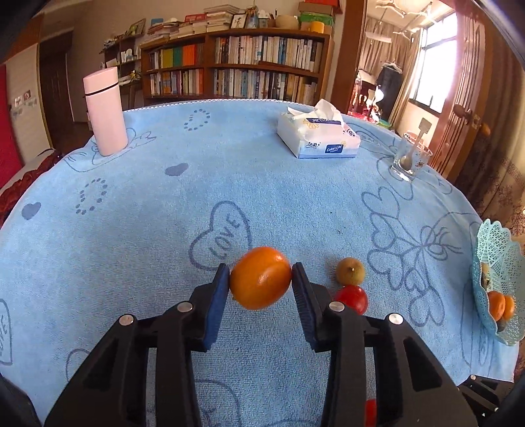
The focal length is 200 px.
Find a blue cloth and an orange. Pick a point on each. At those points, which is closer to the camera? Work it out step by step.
Blue cloth: pixel (164, 230), depth ≈ 18.2 cm
Orange: pixel (261, 278), depth ≈ 11.0 cm
Depths: 11.0 < 18.2
Closer to the camera: orange
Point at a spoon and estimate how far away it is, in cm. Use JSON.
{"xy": [410, 161], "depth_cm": 29.1}
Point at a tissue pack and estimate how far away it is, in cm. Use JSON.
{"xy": [318, 135], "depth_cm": 27.9}
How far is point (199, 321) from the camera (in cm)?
7.0
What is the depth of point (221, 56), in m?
1.069
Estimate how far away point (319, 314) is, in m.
0.073
